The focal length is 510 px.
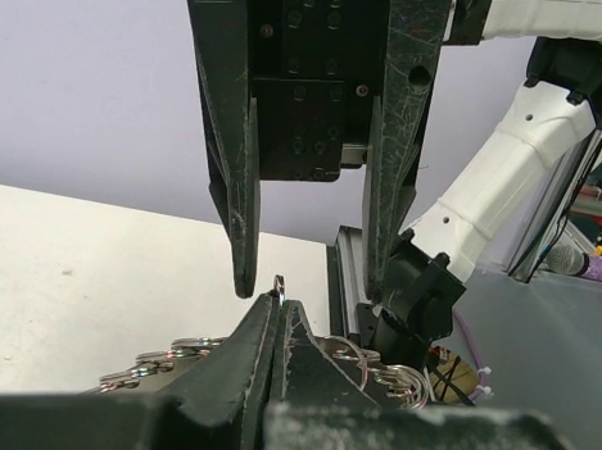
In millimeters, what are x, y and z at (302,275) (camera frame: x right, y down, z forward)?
(2, 69, 689)

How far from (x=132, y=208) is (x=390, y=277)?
490 mm

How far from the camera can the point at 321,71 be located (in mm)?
190

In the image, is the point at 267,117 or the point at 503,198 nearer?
the point at 267,117

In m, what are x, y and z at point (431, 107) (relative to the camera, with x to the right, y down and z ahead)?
(0.188, -0.169, 0.735)

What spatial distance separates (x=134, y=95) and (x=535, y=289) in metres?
0.68

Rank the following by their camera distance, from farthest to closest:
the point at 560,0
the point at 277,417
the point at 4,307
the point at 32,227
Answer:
the point at 32,227 → the point at 4,307 → the point at 560,0 → the point at 277,417

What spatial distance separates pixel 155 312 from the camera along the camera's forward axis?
560mm

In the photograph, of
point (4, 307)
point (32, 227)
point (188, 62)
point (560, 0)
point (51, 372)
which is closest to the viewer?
point (560, 0)

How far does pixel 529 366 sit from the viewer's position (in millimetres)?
614

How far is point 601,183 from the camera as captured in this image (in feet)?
4.40

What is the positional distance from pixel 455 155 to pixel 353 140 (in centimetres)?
61.1

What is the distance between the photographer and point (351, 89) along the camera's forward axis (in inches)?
7.69

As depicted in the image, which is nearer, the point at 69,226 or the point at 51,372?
the point at 51,372

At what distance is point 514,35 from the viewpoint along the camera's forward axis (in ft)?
1.19

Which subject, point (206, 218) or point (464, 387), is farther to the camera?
point (206, 218)

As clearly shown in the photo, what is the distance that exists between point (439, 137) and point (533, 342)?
31.7 cm

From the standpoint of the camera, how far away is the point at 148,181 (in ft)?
2.59

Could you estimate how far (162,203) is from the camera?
2.648ft

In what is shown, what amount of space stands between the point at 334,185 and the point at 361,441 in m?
0.77

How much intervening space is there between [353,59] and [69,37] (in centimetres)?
63.6

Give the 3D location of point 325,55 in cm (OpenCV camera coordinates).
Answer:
(0.9, -6.3, 19.0)

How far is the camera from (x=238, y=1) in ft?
0.58
